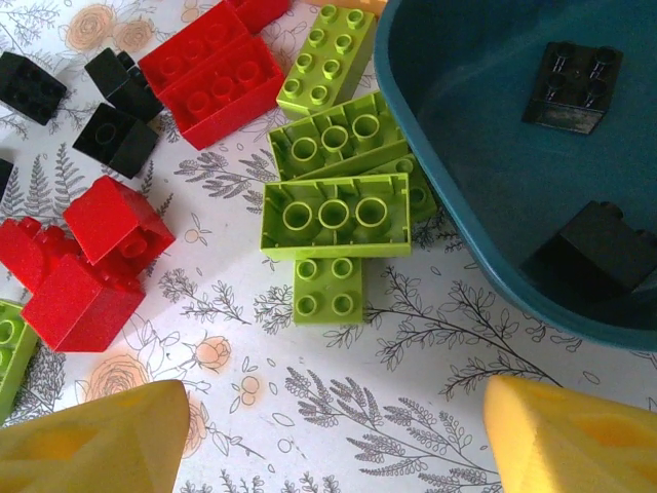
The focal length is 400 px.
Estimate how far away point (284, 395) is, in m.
0.190
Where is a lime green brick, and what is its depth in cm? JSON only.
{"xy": [326, 297], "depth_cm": 17.7}
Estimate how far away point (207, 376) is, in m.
0.201
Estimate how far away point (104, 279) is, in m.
0.196
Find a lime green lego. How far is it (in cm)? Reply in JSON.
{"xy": [326, 71], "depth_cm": 20.7}
